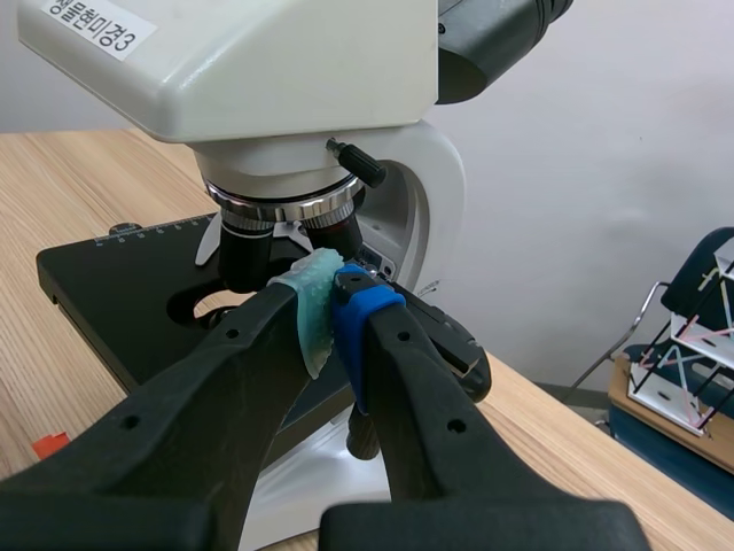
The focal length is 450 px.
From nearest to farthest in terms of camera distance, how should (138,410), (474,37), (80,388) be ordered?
(138,410), (474,37), (80,388)

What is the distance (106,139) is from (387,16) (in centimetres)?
75.2

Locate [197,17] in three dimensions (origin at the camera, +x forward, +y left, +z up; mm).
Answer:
(104, 41, 60)

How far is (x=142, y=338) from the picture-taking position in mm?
174

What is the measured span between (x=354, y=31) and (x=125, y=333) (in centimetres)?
13.9

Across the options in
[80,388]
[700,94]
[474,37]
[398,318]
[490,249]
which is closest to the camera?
[398,318]

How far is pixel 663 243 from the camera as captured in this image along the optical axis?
1.175 meters

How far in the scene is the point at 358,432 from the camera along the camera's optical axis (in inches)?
10.00

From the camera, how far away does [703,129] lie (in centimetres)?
101.5

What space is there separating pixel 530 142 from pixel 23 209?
1040mm

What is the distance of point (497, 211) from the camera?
124.8 centimetres

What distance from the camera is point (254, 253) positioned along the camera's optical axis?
0.193 m

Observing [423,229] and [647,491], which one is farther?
[647,491]

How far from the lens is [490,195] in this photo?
1.228 m

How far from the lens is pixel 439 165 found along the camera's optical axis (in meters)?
0.213

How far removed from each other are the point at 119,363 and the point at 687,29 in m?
1.197

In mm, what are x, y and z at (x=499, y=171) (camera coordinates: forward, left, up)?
(1186, -331, 269)

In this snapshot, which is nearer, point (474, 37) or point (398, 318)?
point (398, 318)

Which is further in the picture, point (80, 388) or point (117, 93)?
point (80, 388)

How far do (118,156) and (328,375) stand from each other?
2.188 ft

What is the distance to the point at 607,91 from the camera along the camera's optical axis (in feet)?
3.357

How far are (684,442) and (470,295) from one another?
2.193ft

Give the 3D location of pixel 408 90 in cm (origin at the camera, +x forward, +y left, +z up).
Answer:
(15.6, -1.2, 6.4)
